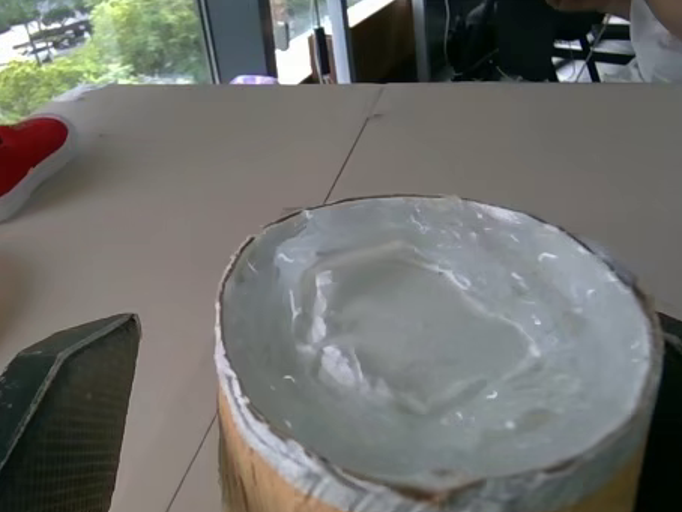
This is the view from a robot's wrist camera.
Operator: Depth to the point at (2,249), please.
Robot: 431 millimeters
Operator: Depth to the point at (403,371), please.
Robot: 70 millimeters
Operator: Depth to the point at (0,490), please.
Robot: 54 millimeters
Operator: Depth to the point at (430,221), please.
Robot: 85 millimeters
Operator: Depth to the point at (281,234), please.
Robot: 82 millimeters
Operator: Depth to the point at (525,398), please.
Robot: 66 millimeters
